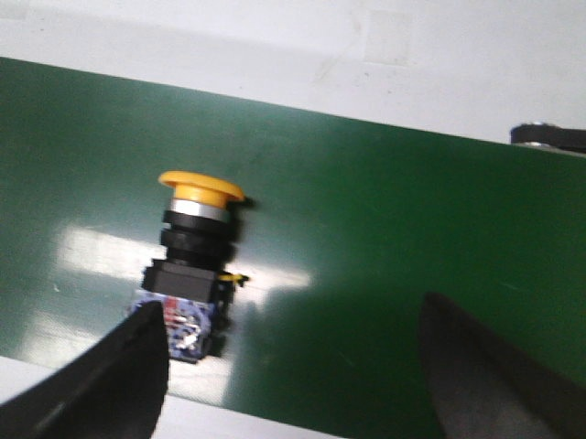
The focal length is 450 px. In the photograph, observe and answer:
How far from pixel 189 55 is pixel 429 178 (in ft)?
0.629

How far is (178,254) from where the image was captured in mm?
190

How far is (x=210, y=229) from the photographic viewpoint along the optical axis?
0.637 ft

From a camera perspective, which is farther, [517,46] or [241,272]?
[517,46]

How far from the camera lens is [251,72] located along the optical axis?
312 millimetres

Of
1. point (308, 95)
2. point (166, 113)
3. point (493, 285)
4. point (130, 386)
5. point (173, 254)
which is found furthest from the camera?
point (308, 95)

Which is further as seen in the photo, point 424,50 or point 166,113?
point 424,50

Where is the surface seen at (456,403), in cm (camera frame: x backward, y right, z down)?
(-9.5, 3.5, 4.1)

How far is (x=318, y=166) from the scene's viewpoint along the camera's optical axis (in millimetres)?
226

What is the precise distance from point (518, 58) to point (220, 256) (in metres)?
0.246

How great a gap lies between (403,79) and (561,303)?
0.563 feet

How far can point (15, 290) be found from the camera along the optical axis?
0.219 meters

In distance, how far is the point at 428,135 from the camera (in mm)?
227

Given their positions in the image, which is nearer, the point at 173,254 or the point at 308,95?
the point at 173,254

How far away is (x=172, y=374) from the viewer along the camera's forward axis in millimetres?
208

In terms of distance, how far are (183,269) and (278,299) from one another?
0.051 m

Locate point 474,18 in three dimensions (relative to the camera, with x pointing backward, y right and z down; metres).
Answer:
(-0.317, 0.129, -0.133)

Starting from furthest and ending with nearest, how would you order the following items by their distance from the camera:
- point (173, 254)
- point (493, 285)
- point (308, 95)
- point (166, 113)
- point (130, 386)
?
point (308, 95) > point (166, 113) > point (493, 285) > point (173, 254) > point (130, 386)

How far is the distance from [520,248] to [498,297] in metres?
0.026

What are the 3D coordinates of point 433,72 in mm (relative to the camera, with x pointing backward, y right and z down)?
(-308, 98, -93)

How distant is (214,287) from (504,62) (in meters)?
0.251

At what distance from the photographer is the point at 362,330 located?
210 mm

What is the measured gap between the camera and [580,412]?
6.5 cm
